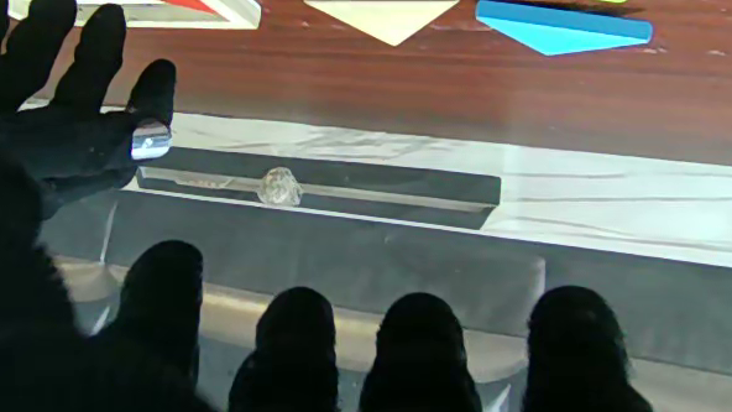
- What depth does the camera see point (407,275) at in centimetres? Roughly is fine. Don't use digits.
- Sixty-three centimetres
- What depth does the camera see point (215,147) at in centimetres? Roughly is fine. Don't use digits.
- Sixty-six centimetres
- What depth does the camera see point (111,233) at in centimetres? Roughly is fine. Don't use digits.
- Seventy centimetres
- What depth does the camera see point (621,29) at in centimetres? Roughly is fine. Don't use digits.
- Twenty-eight centimetres
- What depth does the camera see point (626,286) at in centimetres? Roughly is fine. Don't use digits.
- Fifty-nine centimetres
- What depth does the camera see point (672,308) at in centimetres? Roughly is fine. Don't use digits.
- Fifty-nine centimetres
